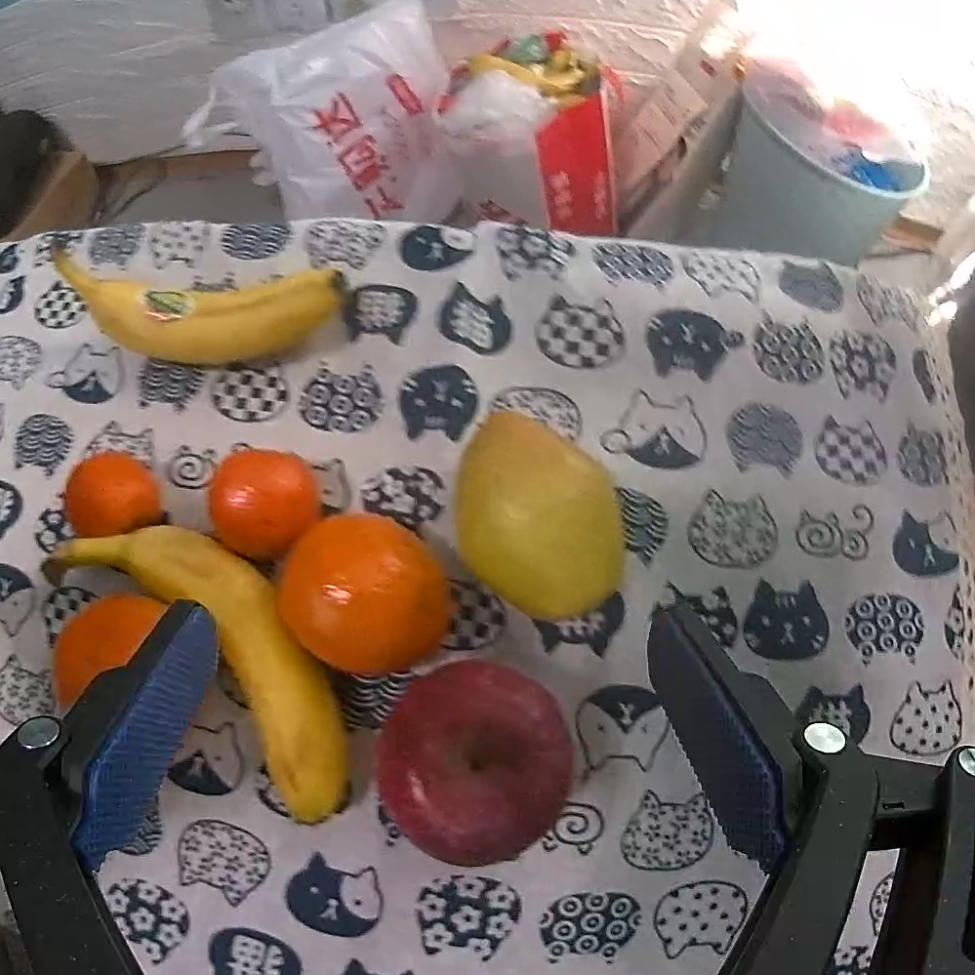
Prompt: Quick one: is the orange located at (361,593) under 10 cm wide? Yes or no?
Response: Yes.

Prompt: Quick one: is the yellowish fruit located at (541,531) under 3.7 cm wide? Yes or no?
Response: No.

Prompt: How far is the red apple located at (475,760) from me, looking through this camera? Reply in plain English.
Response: By my estimate, the red apple located at (475,760) is 17.3 cm from the camera.

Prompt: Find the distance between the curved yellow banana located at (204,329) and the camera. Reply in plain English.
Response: By my estimate, the curved yellow banana located at (204,329) is 27.0 cm from the camera.

